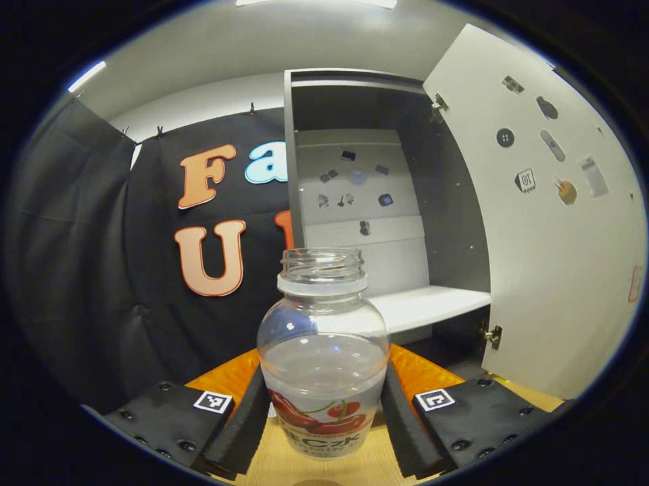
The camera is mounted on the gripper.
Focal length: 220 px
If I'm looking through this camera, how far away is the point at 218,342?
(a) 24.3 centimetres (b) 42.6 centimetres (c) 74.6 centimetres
c
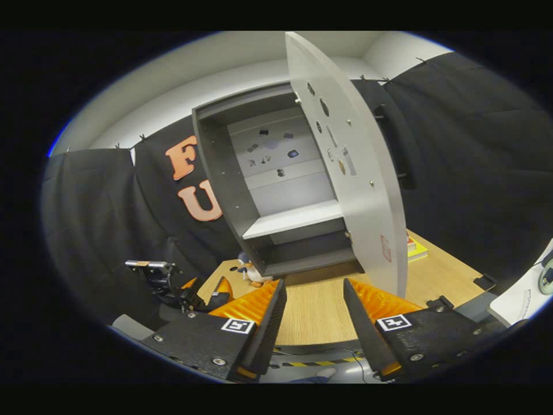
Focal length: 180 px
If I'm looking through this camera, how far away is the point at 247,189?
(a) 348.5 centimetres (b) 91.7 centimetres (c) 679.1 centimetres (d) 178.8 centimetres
b
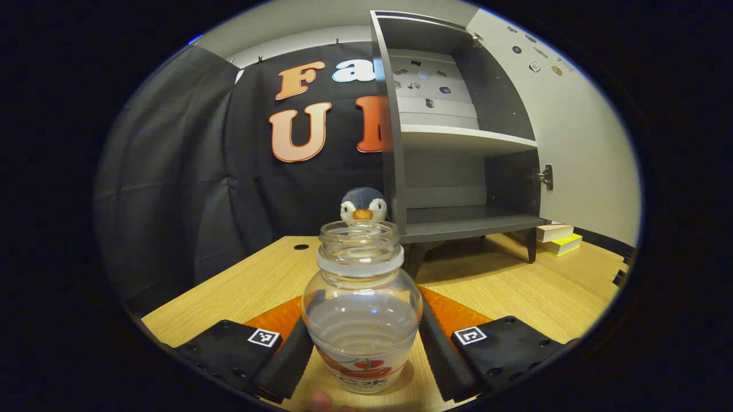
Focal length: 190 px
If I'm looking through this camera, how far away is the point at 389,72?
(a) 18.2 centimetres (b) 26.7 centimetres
b
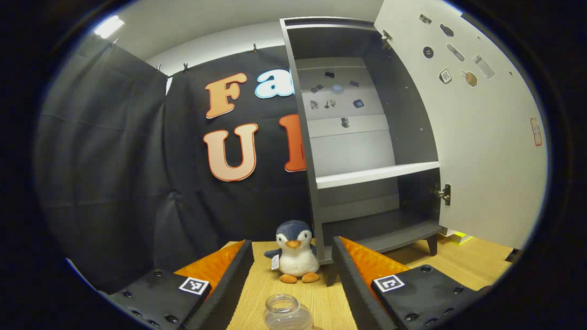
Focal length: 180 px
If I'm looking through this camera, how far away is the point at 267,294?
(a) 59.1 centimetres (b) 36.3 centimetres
b
